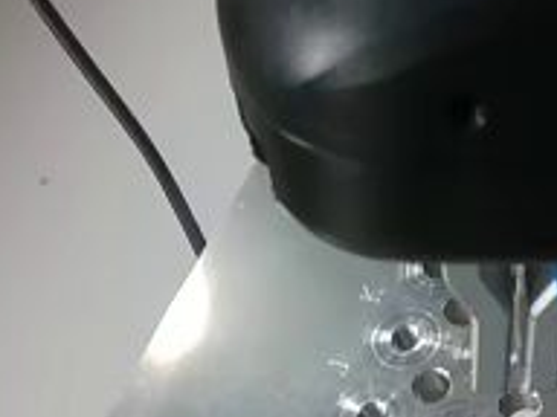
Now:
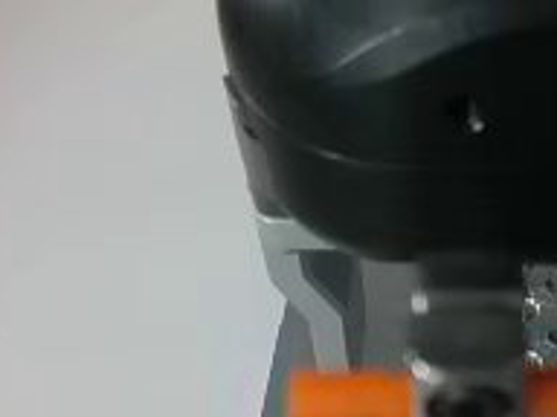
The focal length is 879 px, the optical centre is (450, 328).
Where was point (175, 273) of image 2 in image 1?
out of view
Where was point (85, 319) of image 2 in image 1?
out of view
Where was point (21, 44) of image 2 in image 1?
out of view
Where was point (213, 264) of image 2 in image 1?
out of view
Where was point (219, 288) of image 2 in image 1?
out of view
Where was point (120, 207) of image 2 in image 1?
out of view
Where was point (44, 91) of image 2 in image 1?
out of view
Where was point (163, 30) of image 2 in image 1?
out of view
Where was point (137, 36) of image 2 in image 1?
out of view
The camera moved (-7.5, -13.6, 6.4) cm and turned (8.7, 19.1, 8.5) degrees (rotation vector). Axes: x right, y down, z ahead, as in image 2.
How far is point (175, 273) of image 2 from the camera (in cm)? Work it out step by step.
Same point in image 1: out of view, so can't triangulate
Depth ≈ 28.1 cm
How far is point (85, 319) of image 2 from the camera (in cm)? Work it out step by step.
Same point in image 1: out of view, so can't triangulate
Depth ≈ 26.9 cm
